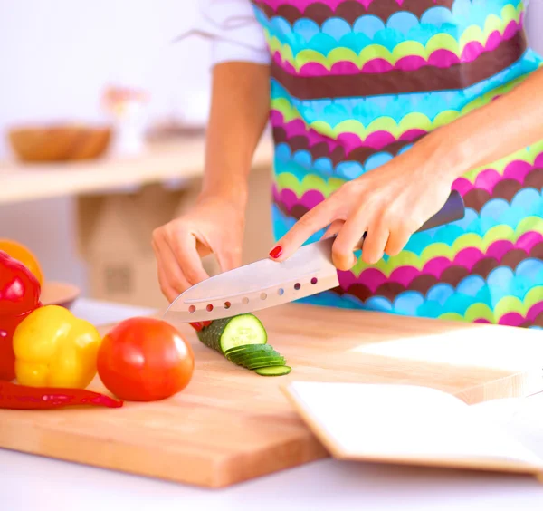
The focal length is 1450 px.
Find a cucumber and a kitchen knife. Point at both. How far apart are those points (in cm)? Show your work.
Cucumber: at (244, 344), depth ≈ 136.9 cm
Kitchen knife: at (275, 278), depth ≈ 139.5 cm
Offset in the image plane ≈ 6.8 cm
Depth offset = 139.5 − 136.9 = 2.6 cm
Straight-line distance = √(offset in the image plane² + depth offset²) = √(6.8² + 2.6²) = 7.3 cm
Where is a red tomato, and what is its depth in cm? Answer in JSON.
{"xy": [145, 360], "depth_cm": 123.3}
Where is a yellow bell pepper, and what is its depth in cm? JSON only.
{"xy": [55, 349], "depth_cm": 125.3}
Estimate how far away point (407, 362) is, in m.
1.339
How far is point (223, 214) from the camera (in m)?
1.550
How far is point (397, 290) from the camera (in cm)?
155.5
